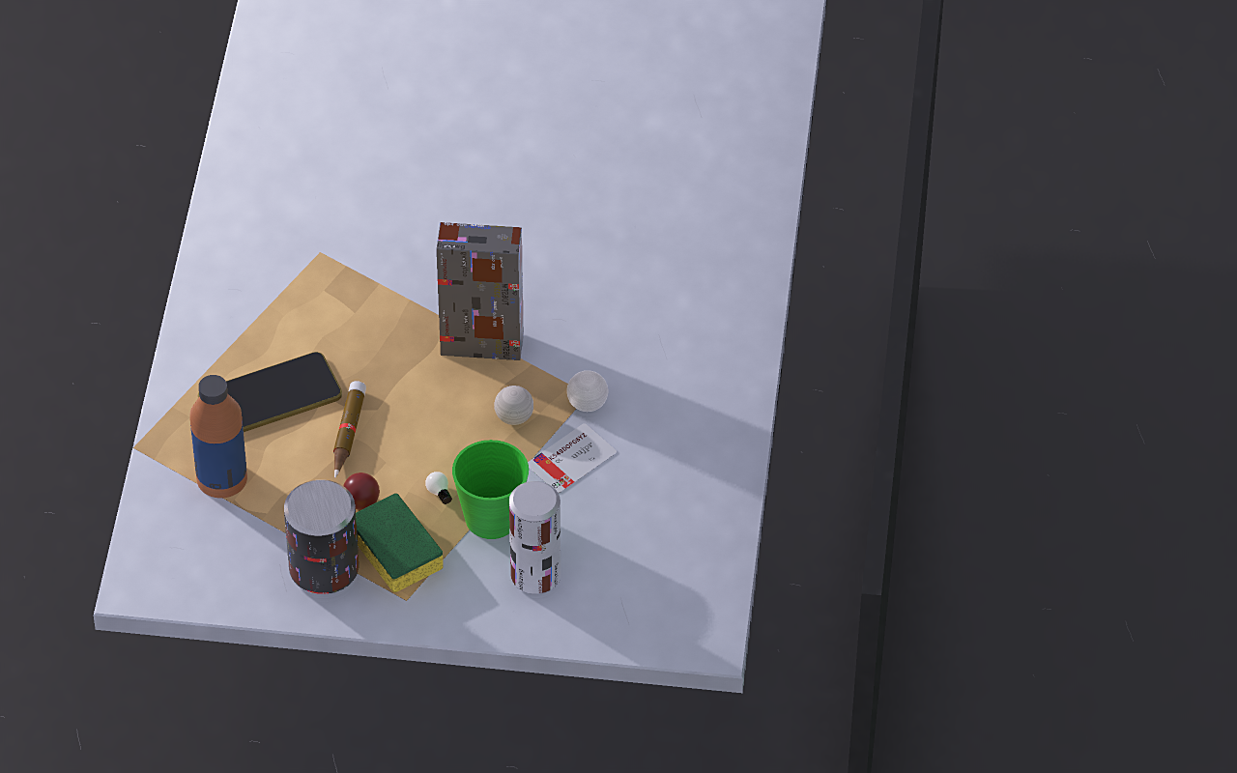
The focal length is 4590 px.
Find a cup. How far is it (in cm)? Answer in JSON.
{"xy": [488, 485], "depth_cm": 490.0}
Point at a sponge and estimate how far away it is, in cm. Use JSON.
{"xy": [396, 543], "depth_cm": 483.9}
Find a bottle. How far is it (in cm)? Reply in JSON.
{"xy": [217, 440], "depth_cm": 483.8}
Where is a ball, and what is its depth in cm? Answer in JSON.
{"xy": [587, 390], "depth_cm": 495.9}
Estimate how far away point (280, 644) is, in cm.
482.0
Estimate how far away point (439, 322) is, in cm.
499.7
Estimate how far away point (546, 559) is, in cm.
478.9
